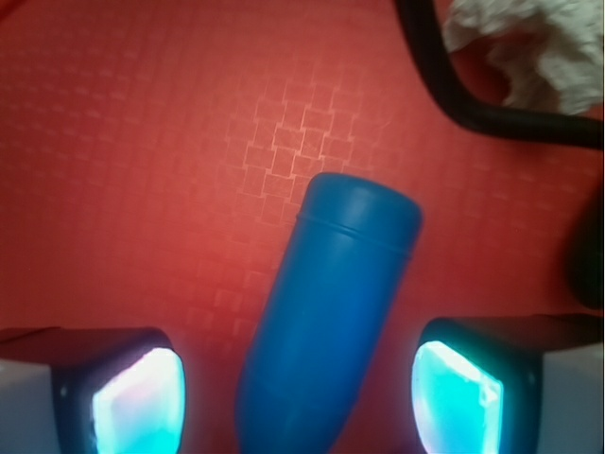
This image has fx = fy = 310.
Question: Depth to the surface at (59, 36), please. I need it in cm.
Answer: 11.7 centimetres

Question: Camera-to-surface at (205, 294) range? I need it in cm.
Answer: 10.8 centimetres

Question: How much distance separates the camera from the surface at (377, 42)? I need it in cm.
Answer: 10.7 centimetres

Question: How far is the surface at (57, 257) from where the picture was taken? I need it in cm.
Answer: 11.2 centimetres

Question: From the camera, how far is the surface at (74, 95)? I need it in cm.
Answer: 11.5 centimetres

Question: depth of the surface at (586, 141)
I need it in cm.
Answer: 9.9 centimetres

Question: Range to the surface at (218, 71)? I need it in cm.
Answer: 11.1 centimetres

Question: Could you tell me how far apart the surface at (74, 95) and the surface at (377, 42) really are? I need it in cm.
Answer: 11.6 centimetres

